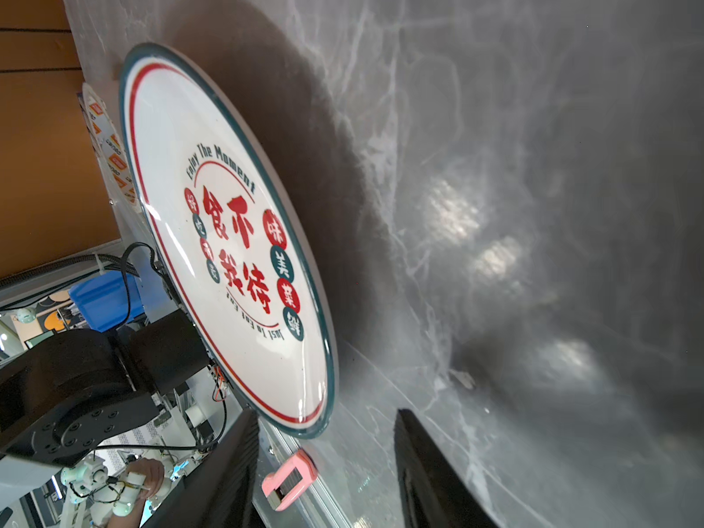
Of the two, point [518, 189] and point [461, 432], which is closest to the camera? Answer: point [518, 189]
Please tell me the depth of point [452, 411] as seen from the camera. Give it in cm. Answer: 10.8
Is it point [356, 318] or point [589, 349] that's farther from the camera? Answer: point [356, 318]
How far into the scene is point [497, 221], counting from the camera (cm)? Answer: 7.3
